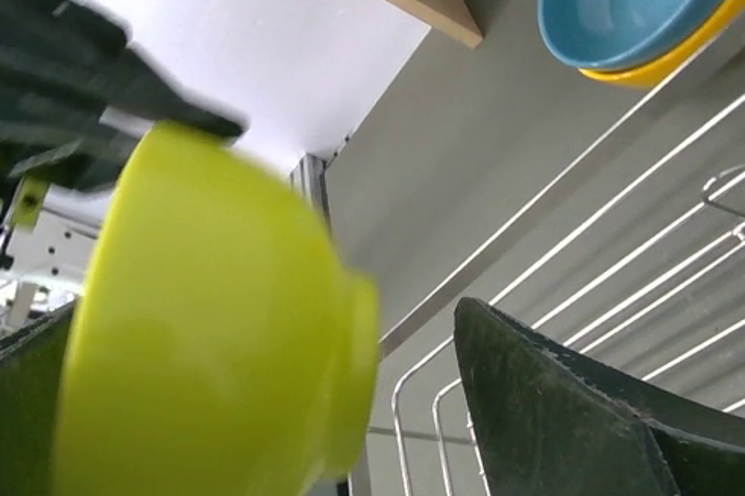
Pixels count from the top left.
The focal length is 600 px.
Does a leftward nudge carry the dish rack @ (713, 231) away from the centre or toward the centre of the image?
Toward the centre
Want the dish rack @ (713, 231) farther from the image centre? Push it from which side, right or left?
Left
